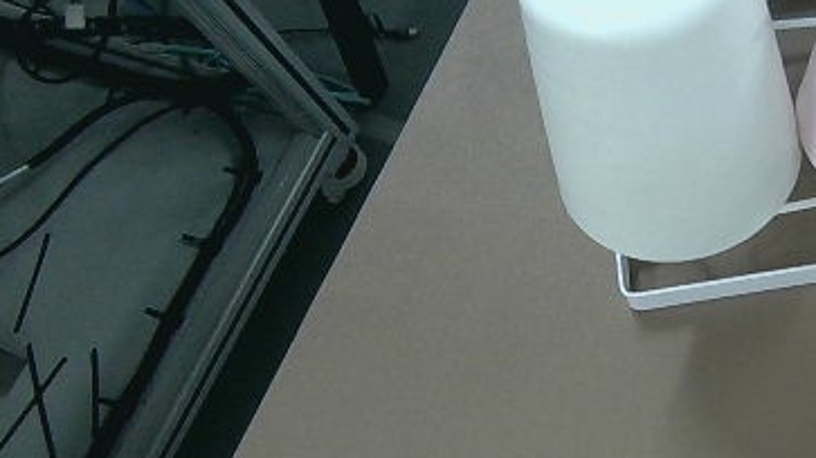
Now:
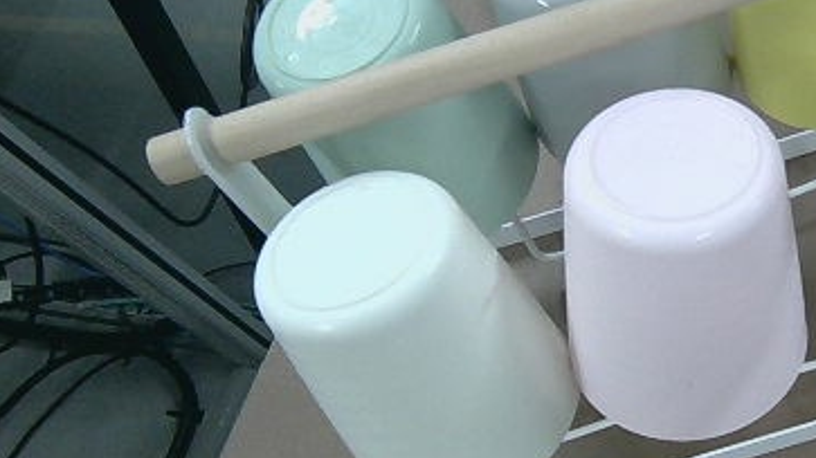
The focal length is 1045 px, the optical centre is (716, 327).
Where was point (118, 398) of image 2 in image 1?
[176, 147]
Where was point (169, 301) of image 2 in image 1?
[241, 53]
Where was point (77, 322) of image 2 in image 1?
[138, 64]
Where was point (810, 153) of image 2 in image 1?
out of view
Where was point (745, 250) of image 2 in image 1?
out of view
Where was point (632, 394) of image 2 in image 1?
out of view
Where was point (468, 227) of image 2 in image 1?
out of view
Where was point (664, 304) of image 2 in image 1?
out of view
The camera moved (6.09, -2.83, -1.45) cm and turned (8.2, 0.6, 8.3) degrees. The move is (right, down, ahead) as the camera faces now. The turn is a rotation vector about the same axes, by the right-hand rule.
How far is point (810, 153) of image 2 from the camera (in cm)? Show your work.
In image 1: out of view, so can't triangulate
Depth by eye: about 45.3 cm
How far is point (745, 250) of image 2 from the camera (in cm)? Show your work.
In image 1: out of view, so can't triangulate
Depth by eye: about 26.3 cm
